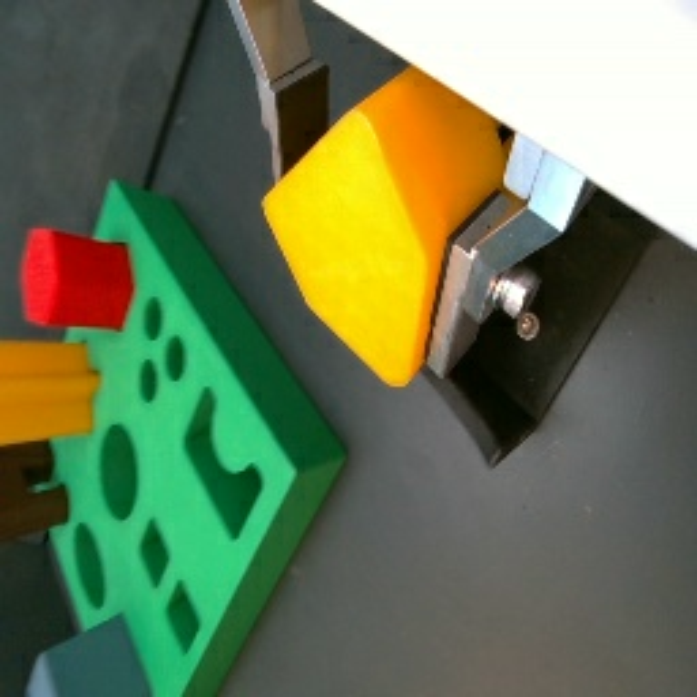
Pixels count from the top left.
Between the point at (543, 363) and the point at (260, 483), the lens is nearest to the point at (543, 363).
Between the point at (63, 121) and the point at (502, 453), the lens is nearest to the point at (502, 453).
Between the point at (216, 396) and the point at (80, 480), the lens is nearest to the point at (216, 396).
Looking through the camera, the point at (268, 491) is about 22.6 cm away.
